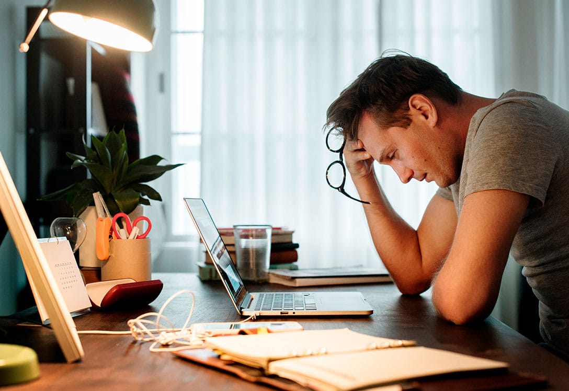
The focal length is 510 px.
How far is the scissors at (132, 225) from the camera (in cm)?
126.9
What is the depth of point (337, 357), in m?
0.582
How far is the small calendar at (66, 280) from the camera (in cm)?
101.3
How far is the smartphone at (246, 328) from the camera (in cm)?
81.5
